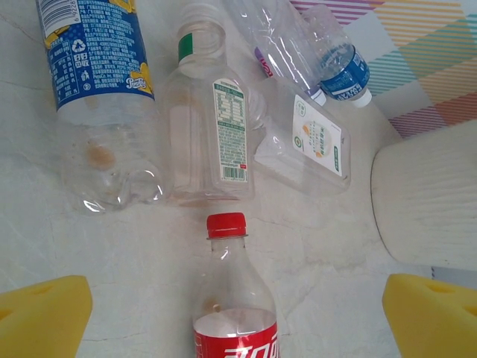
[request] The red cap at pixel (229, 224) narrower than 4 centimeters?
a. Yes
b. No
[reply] a
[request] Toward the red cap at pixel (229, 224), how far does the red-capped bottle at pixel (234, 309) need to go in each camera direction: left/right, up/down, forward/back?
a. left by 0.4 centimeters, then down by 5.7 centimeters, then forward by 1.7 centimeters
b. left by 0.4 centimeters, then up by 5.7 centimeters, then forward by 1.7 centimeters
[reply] b
